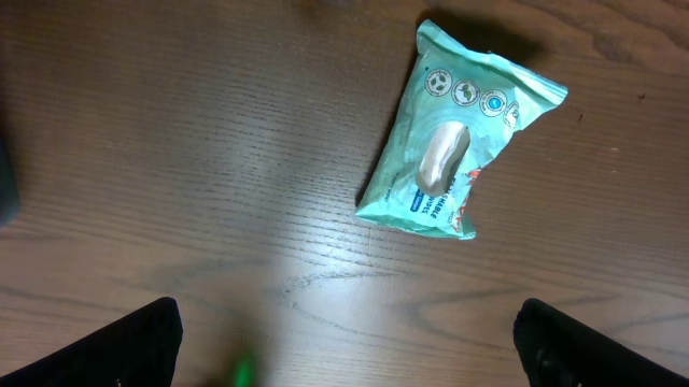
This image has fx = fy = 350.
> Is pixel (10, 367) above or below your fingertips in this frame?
Below.
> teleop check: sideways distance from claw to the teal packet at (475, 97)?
Right 0.067 metres.
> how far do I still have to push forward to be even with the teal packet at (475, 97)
Approximately 0.114 metres.
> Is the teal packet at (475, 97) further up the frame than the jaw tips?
Yes.
